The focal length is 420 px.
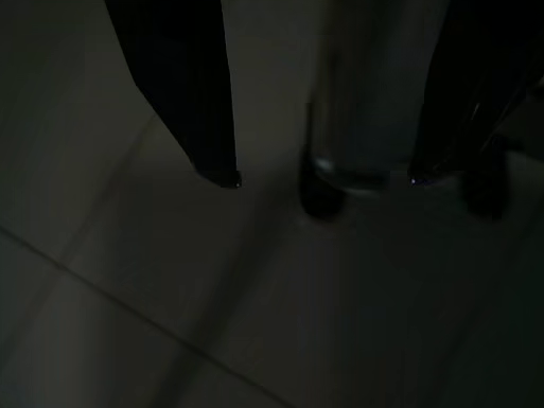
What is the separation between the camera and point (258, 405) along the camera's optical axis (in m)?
0.641

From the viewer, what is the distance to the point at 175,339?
65.5 cm

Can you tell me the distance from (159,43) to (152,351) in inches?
26.13

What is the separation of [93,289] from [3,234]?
17.4 cm

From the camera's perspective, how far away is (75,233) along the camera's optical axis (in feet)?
2.232

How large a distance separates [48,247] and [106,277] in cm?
10.7

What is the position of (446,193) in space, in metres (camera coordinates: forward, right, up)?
(0.658, 0.280, 0.017)

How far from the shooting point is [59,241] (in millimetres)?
680

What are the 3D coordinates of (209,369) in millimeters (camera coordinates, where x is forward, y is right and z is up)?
(648, -98, -261)

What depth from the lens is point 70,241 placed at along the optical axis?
0.679 meters

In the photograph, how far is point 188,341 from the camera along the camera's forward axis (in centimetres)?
65.4

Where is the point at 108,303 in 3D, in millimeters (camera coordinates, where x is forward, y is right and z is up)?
(666, -259, -159)

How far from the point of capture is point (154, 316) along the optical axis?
66.0 centimetres

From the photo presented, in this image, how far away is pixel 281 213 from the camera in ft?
2.168

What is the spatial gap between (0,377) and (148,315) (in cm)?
25.9

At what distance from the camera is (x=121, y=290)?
2.188 ft
